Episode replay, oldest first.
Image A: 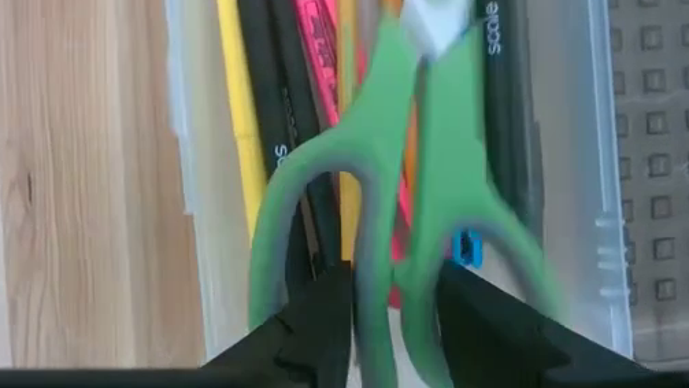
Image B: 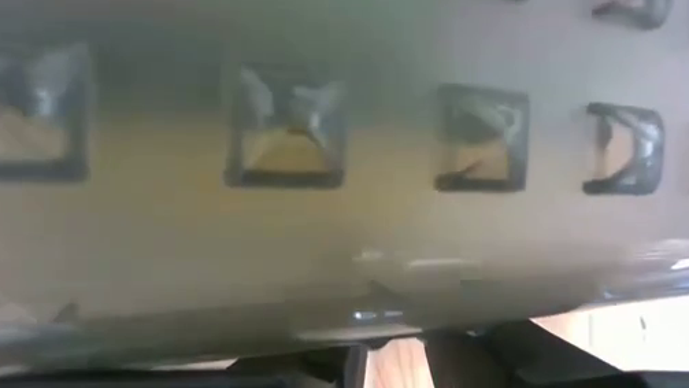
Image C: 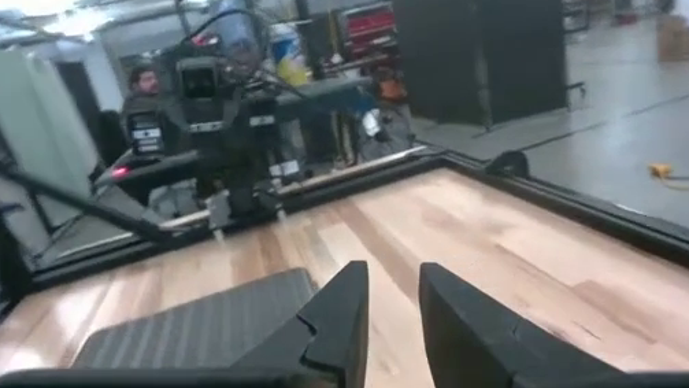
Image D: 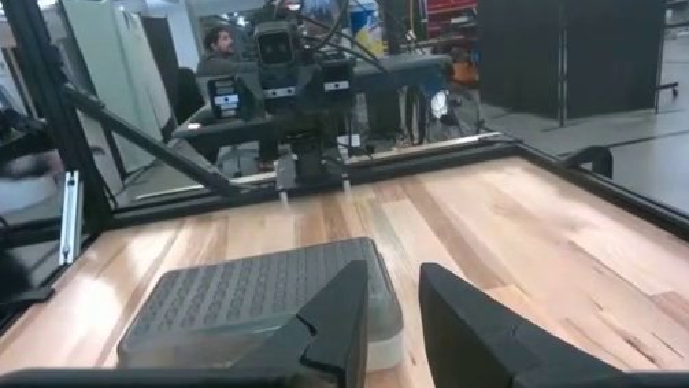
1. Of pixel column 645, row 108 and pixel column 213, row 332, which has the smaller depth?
pixel column 213, row 332
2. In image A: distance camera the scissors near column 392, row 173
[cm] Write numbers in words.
ten centimetres
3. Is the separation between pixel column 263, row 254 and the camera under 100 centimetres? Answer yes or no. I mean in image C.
yes
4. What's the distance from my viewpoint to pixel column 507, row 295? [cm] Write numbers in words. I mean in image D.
forty-one centimetres
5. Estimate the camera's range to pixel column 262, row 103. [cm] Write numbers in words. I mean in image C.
sixty centimetres
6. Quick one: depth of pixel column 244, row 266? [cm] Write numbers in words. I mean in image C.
sixty-one centimetres
